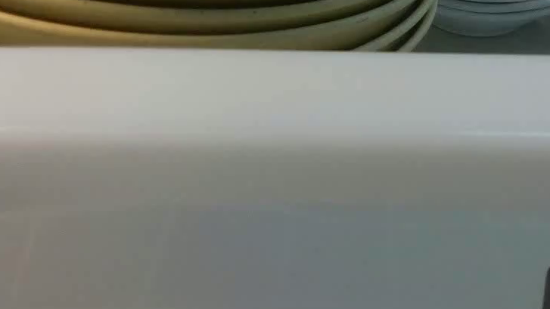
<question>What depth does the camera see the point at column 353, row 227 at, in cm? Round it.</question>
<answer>About 14 centimeters</answer>
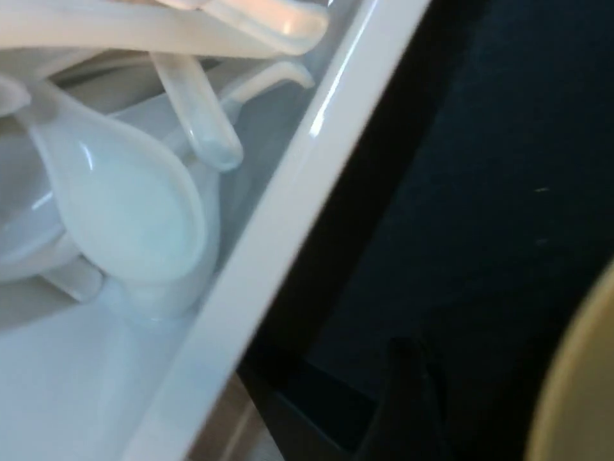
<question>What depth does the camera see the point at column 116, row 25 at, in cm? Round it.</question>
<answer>About 17 centimeters</answer>
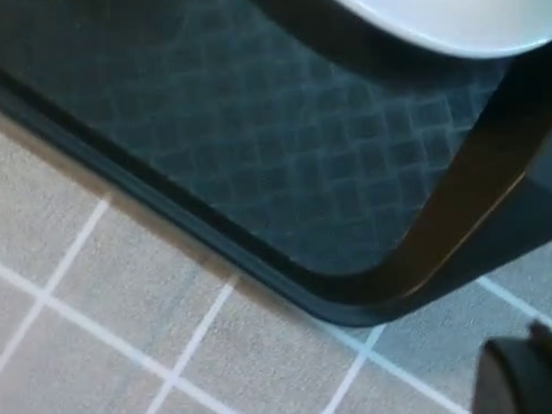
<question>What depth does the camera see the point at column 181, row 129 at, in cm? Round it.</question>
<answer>About 32 centimeters</answer>
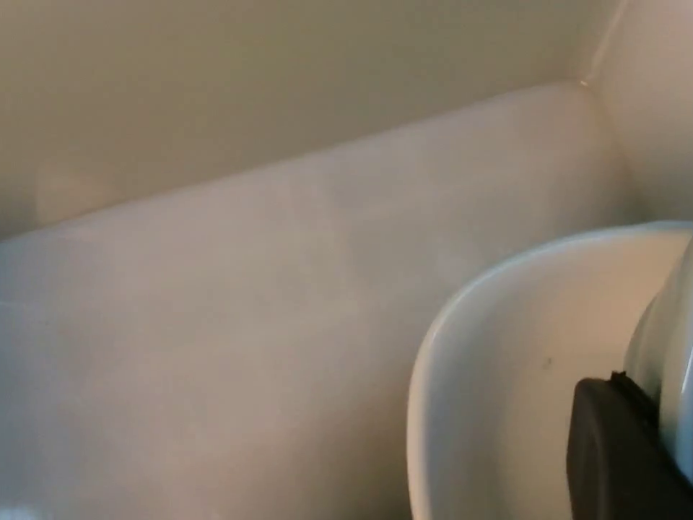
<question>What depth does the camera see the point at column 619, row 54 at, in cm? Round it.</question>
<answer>About 28 centimeters</answer>
